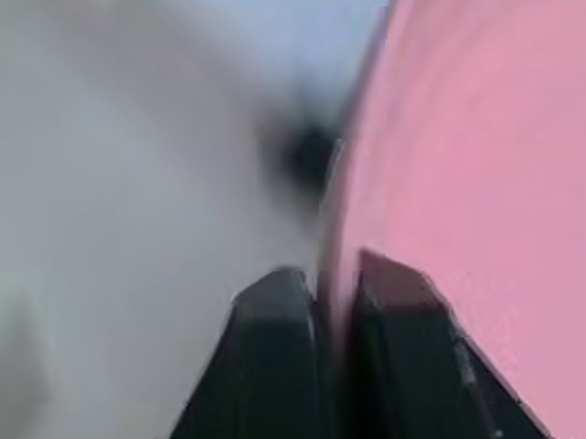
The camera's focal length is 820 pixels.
Query: What distance is pixel <346, 166> from the camera at? Answer in a sentence.
Result: Pixel <346, 166> lies at roughly 89 millimeters from the camera.
Query: 100 millimeters: is pixel <276, 429> farther than that from the camera?
Result: no
Query: From where this photo was taken, how far away is pixel <531, 88>? Answer in a sentence.
Result: Along the camera's viewing axis, pixel <531, 88> is 138 millimeters out.
Query: Which one's further back, pixel <379, 48> or pixel <270, 357>? Answer in a sentence.
Result: For pixel <379, 48> versus pixel <270, 357>, the deeper object is pixel <379, 48>.
Query: For this image, determine the depth of pixel <584, 42>. Answer in a sentence.
Result: Pixel <584, 42> sits 146 millimeters from the camera.
Query: Depth estimate for pixel <272, 290>, please. Answer in a sentence.
Result: Seen from the camera, pixel <272, 290> lies at a depth of 83 millimeters.
